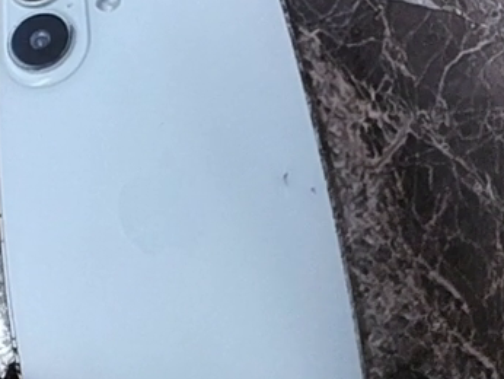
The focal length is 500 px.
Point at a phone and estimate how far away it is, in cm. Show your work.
Location: (179, 290)
Edges: (3, 253), (329, 202)
Apparent size = √((329 - 3)² + (253 - 202)²) = 330 px
Physical size ≈ 6.9 cm
Depth = focal length × physical size / apparent size = 500 × 6.9 / 330 = 10.5 cm
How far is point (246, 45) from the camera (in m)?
0.111
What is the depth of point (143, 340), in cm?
9.4
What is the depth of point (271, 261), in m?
0.098
